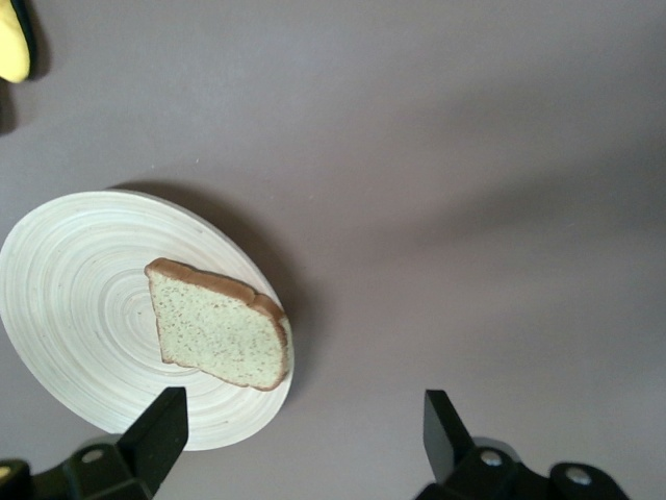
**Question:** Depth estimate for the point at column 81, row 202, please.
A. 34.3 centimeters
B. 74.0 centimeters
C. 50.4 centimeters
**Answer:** A. 34.3 centimeters

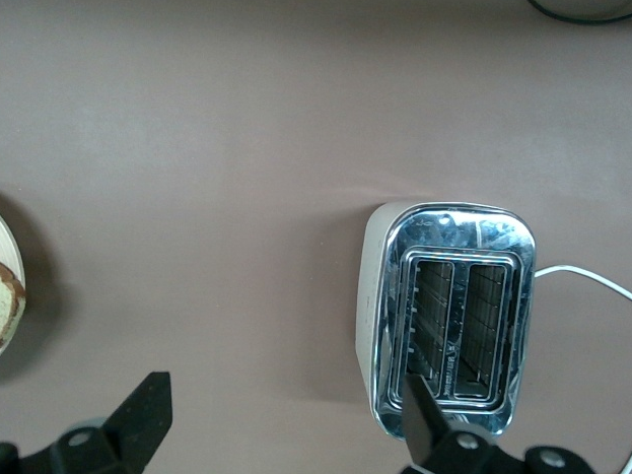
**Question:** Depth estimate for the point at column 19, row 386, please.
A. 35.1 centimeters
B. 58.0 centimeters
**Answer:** B. 58.0 centimeters

